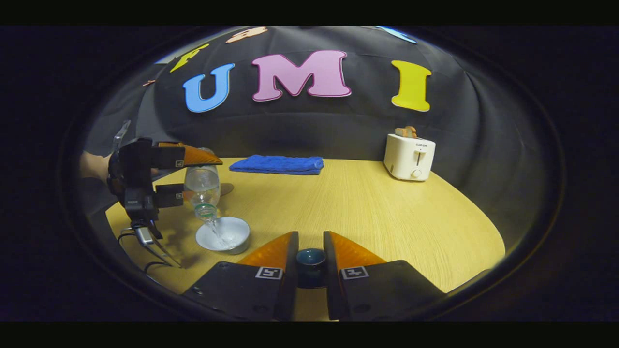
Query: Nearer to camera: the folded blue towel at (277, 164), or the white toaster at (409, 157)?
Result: The white toaster.
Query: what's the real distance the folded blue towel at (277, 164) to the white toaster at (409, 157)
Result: 0.456m.
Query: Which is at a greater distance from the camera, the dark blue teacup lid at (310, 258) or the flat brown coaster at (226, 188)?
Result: The flat brown coaster.
